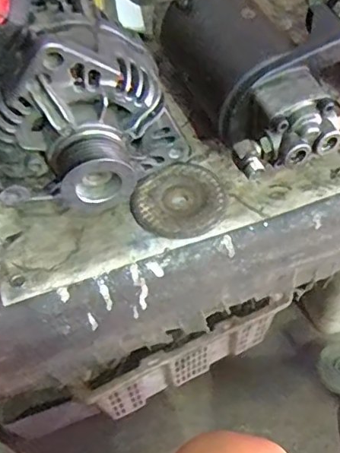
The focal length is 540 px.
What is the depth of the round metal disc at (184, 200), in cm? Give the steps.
Endpoints: (129, 200), (228, 200)
True span ≈ 9.8 cm
Span in pixels = 228 - 129 = 99 px
Distance from the camera = focal length · true span / span in pixels = 540 · 9.8 / 99 = 53.5 cm
